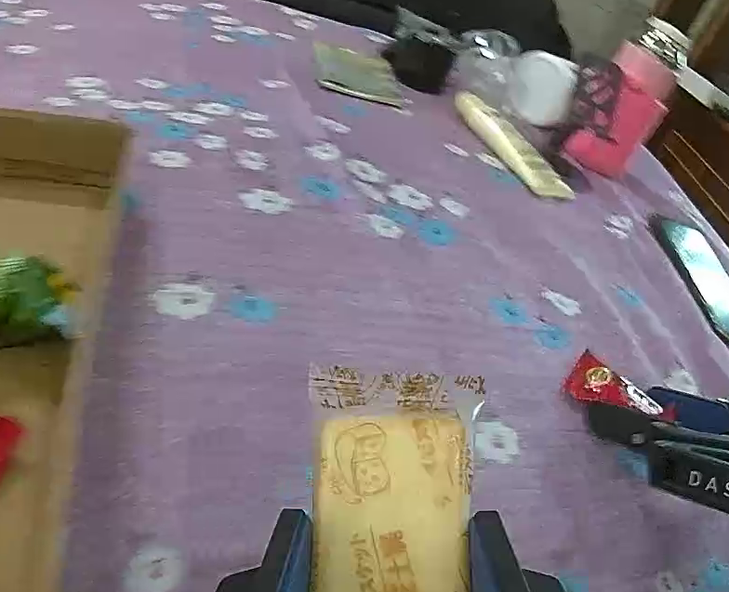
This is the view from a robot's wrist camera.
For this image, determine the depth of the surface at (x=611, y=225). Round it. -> Looks like 47 centimetres.
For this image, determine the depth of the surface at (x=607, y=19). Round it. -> Looks like 167 centimetres.
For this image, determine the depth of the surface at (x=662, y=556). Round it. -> Looks like 22 centimetres.
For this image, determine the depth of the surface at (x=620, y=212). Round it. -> Looks like 50 centimetres.
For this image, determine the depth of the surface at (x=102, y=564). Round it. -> Looks like 15 centimetres.
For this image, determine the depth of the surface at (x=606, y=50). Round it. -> Looks like 175 centimetres.
